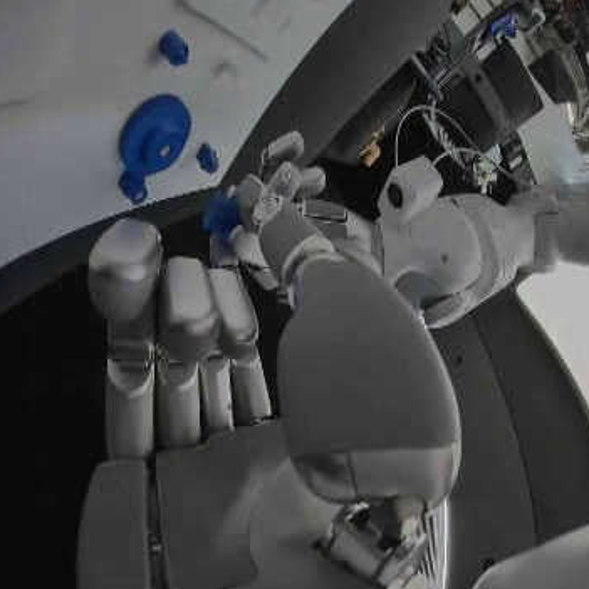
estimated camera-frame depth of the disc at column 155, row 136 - 12 cm
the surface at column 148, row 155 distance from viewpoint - 13 cm
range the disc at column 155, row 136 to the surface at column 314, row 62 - 22 cm
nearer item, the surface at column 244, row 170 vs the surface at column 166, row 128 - the surface at column 166, row 128
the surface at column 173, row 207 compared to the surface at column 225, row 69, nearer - the surface at column 225, row 69
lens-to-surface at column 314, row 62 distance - 23 cm
